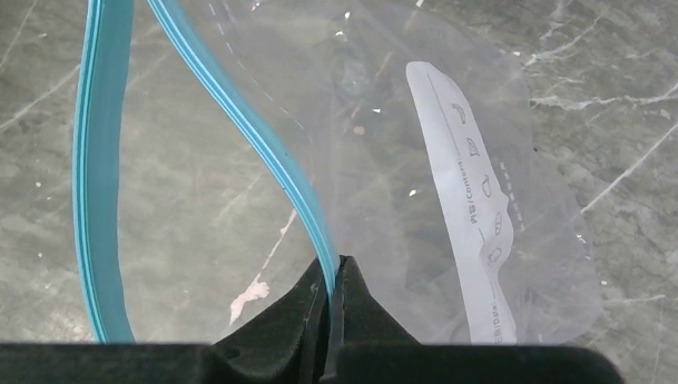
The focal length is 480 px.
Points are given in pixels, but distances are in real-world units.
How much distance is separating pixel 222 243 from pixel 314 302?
0.222 meters

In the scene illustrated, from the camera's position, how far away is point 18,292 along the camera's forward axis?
0.300 metres

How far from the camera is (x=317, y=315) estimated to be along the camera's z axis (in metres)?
0.098

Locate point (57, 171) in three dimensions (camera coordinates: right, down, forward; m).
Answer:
(-0.179, -0.013, 0.311)

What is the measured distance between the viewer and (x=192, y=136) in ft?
1.053

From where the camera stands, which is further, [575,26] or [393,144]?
[575,26]

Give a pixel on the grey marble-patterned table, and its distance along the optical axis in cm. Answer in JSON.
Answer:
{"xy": [675, 72], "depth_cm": 35.6}

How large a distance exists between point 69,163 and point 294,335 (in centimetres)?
28.5

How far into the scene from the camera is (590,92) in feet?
1.143

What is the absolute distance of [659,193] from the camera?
1.124ft

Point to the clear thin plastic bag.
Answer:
[374,106]

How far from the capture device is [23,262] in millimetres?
303

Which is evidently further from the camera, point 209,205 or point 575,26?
point 575,26

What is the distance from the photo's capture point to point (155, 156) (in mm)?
318

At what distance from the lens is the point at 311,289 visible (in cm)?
11.1

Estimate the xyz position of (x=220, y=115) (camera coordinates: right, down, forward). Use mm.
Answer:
(-78, -51, 324)

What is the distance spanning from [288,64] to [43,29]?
16.1cm

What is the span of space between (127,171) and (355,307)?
0.260 meters
